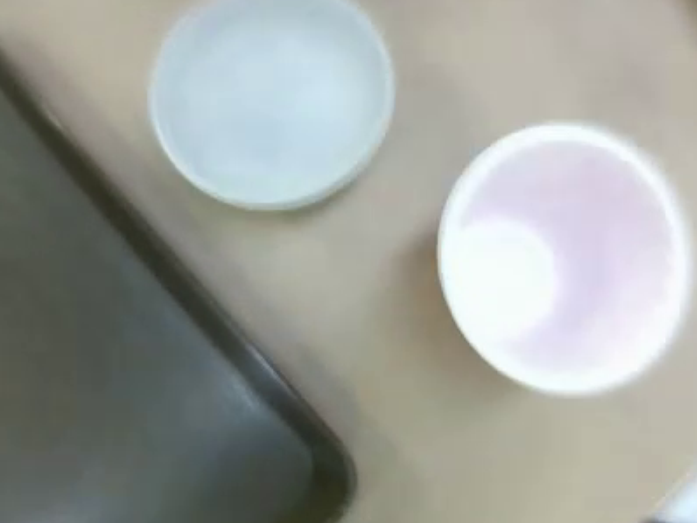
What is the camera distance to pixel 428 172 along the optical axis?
33.8 cm

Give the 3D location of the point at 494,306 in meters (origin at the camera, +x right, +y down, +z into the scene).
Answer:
(0.073, 0.022, 0.310)

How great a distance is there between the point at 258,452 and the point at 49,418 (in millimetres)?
112

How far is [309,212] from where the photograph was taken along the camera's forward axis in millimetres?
331

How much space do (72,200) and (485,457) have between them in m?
0.259

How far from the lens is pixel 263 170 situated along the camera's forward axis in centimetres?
32.0

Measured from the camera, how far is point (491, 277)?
1.018 feet

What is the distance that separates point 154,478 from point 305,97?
0.693ft

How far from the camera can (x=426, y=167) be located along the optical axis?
0.338 m

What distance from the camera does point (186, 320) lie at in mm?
308

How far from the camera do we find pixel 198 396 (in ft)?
0.999

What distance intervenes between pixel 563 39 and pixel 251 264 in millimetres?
217

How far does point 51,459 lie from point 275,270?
157mm

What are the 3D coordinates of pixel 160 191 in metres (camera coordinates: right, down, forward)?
(-0.098, -0.038, 0.324)

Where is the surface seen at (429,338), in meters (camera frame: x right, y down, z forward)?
(0.043, 0.040, 0.327)

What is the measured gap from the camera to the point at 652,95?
332mm

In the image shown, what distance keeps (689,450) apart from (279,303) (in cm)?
24.2

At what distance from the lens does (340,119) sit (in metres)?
0.322
